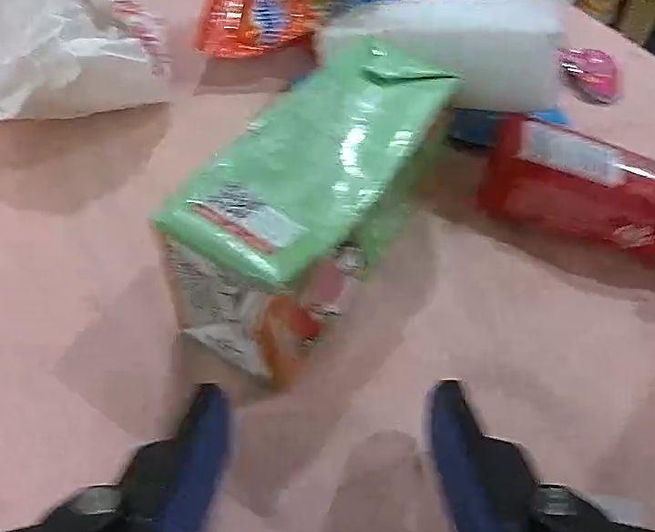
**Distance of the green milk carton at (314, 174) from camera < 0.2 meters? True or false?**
true

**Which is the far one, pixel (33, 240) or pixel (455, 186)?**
pixel (455, 186)

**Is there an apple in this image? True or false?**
false

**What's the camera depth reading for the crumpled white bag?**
0.138 meters

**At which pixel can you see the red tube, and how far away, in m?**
(586, 182), 0.146 meters

